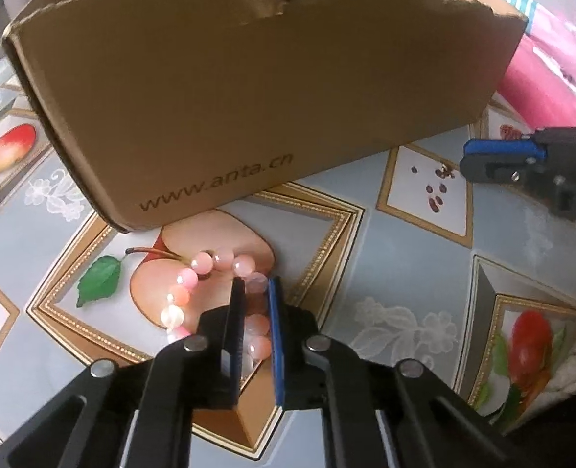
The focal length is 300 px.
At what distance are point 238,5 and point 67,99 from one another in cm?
5.7

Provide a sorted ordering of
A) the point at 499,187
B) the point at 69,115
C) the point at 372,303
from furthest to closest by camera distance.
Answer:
the point at 499,187, the point at 372,303, the point at 69,115

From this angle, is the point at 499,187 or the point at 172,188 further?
the point at 499,187

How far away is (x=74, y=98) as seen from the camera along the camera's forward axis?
6.4 cm

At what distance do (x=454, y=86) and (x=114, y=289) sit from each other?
8.85 inches

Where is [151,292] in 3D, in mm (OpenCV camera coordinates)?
(-62, 28, 126)

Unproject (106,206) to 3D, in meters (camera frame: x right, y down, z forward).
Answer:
(-0.077, -0.011, 0.111)

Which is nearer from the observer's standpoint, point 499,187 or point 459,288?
point 459,288

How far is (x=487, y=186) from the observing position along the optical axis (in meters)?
0.185

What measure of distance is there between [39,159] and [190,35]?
0.173m

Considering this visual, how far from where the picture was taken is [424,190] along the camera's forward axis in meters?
0.174

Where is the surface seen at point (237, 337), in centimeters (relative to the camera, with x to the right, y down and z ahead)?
(-1.5, 3.2, 8.7)

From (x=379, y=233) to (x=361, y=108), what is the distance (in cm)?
6.4

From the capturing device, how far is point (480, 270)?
150 millimetres

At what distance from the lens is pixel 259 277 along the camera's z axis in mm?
132

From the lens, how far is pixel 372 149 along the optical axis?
0.175 metres

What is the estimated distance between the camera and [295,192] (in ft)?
0.532

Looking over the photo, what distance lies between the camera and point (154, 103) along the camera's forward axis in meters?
0.081

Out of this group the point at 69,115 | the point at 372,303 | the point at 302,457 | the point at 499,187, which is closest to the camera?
the point at 69,115

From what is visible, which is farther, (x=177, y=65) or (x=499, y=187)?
(x=499, y=187)

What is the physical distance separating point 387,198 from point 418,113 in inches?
2.24

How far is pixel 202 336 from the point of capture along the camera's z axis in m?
0.084

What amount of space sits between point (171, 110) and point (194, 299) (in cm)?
8.1
